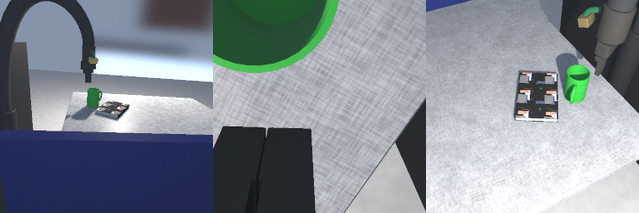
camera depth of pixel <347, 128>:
25.7 cm
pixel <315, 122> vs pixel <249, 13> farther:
pixel <315, 122>
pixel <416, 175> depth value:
75.5 cm
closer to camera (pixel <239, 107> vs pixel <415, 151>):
pixel <239, 107>
